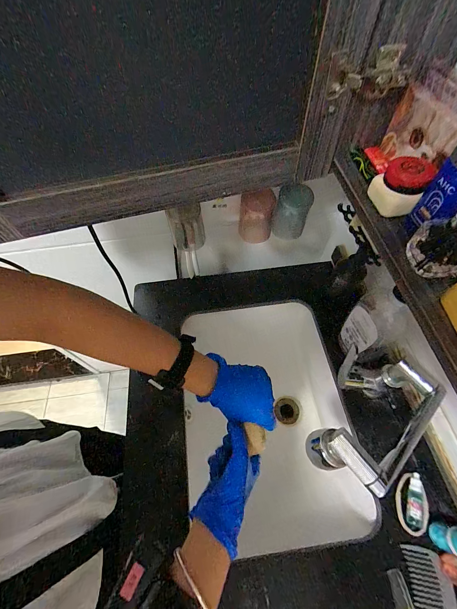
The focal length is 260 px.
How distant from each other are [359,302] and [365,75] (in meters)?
0.323

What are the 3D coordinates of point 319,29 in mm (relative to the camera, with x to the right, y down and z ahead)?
(87, -263, 253)

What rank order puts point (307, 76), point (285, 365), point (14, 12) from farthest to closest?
point (285, 365) → point (307, 76) → point (14, 12)

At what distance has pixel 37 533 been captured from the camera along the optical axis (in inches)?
12.36

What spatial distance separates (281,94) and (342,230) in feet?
1.406

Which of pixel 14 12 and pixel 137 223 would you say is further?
pixel 137 223

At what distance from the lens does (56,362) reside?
1.386m

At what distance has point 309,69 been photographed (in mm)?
281

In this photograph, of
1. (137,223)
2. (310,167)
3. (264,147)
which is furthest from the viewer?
(137,223)

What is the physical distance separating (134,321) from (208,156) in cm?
22.8

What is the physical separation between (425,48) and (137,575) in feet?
2.053

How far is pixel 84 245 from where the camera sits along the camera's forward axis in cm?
61.6

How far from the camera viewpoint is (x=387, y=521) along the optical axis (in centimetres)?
41.7

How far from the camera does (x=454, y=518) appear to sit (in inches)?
15.30

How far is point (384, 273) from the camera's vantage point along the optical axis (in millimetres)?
426

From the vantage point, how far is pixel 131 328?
332mm

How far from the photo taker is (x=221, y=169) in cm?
35.8

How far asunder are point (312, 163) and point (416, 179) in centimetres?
14.3

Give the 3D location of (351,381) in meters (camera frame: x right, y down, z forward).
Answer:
(0.221, 0.139, 0.474)

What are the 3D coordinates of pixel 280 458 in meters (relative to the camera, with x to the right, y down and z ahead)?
(0.114, 0.335, 0.575)

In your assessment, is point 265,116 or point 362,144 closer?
point 265,116

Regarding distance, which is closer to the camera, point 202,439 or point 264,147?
point 264,147

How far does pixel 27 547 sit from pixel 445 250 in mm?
553
